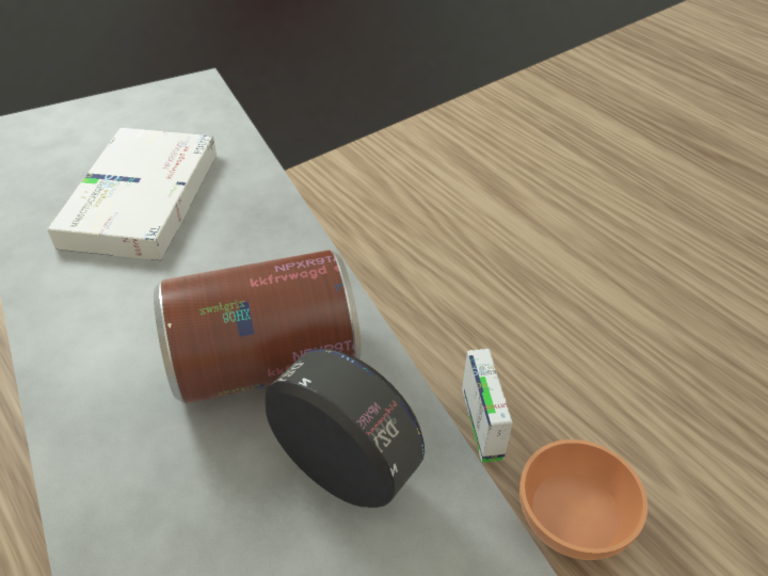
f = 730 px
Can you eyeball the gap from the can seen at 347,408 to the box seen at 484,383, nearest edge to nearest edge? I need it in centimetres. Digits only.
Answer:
3.9
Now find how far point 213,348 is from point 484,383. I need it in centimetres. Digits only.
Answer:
15.1
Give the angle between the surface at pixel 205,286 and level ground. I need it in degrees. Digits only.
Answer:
5
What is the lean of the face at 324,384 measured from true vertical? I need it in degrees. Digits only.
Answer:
85
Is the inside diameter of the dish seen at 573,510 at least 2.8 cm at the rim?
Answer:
Yes.
